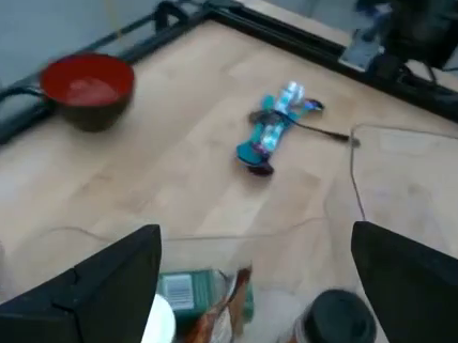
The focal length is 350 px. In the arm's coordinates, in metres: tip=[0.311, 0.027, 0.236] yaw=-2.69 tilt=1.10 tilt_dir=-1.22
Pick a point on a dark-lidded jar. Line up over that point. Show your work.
Dark-lidded jar: pixel (337, 320)
Spot straight below the gripper: below the image
Error right in the image ≈ 0.092 m
Error up in the image ≈ 0.023 m
Image right, in the arm's axes = (cos(yaw), sin(yaw)) = (cos(-2.69), sin(-2.69)) = (-0.900, -0.436)
Image up, in the arm's axes = (-sin(yaw), cos(yaw)) = (0.436, -0.900)
Move = error right × image right + error up × image up = 0.092 × (-0.900, -0.436) + 0.023 × (0.436, -0.900) = (-0.073, -0.061) m
Goal = tip + move = (0.311, 0.027) + (-0.073, -0.061) = (0.238, -0.034) m
Length of the move = √((-0.073)² + (-0.061)²) = 0.095 m
Lined up before moving (within 0.02 m)? 0.095 ≥ 0.02, so no
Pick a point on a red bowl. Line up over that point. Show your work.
Red bowl: pixel (88, 87)
Spot straight below the gripper: below the image
Error right in the image ≈ -0.152 m
Error up in the image ≈ 0.333 m
Image right, in the arm's axes = (cos(yaw), sin(yaw)) = (cos(-2.69), sin(-2.69)) = (-0.900, -0.436)
Image up, in the arm's axes = (-sin(yaw), cos(yaw)) = (0.436, -0.900)
Move = error right × image right + error up × image up = -0.152 × (-0.900, -0.436) + 0.333 × (0.436, -0.900) = (0.282, -0.233) m
Goal = tip + move = (0.311, 0.027) + (0.282, -0.233) = (0.593, -0.206) m
Length of the move = √(0.282² + (-0.233)²) = 0.366 m
Lined up before moving (within 0.02 m)? 0.366 ≥ 0.02, so no
